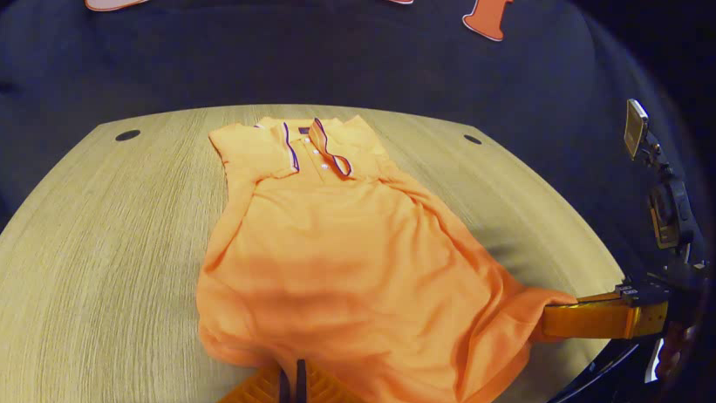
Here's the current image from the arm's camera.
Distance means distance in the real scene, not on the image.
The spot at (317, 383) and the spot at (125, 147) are 21 inches apart.
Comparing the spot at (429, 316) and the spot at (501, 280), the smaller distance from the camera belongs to the spot at (429, 316).
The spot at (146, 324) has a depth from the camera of 6 inches.
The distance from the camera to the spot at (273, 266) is 9 inches.
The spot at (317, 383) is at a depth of 4 inches.
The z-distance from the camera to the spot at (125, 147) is 15 inches.
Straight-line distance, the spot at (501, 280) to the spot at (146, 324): 13 inches.
